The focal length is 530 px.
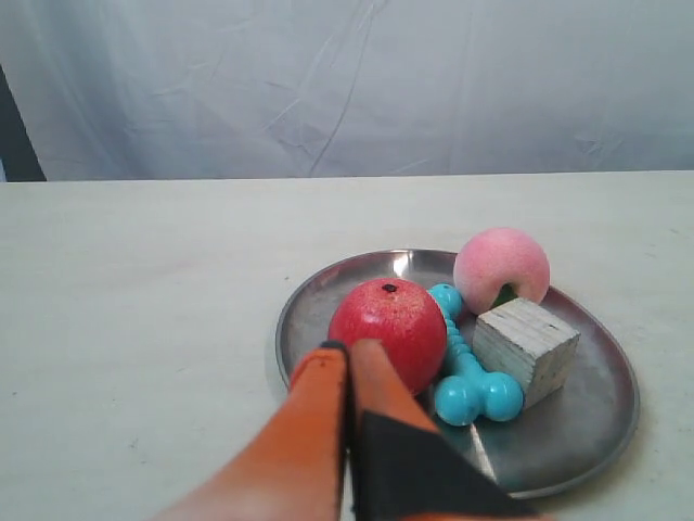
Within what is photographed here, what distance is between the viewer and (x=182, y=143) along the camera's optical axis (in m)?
0.803

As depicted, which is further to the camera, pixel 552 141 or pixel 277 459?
pixel 552 141

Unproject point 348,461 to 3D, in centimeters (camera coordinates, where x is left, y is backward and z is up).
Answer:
(-0.1, -10.8, -4.5)

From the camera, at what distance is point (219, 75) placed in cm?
76.1

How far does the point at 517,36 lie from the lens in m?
0.794

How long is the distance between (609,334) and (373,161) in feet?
1.694

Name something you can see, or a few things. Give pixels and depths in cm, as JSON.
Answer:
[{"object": "plate", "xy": [575, 424], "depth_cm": 34.8}, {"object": "red ball", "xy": [389, 327], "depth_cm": 33.2}]

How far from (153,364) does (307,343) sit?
0.111 metres

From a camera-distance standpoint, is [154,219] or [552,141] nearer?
[154,219]

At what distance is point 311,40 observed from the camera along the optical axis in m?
0.760

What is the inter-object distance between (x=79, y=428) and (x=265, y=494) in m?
0.324

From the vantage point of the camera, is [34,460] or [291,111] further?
[291,111]

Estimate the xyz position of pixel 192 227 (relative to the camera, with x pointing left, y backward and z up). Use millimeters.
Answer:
(163, -570, 10)

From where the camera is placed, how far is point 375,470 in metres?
0.070

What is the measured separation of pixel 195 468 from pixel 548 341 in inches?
9.18

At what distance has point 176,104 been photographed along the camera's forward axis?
0.773m

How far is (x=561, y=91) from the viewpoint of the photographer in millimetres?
846

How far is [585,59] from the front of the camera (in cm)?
82.5
